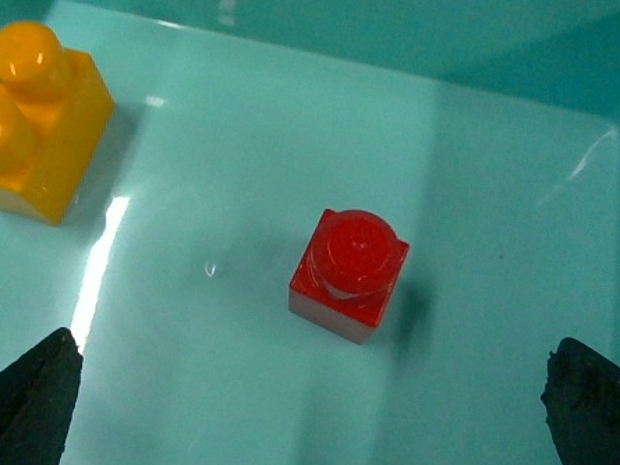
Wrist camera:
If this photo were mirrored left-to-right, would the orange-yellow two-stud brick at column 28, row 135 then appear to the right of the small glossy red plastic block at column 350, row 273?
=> yes
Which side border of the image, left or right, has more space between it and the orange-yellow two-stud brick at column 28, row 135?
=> right
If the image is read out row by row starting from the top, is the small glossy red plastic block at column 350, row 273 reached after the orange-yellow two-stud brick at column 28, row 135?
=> yes
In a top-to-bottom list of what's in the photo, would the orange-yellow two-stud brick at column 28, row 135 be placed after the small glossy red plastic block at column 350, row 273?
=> no
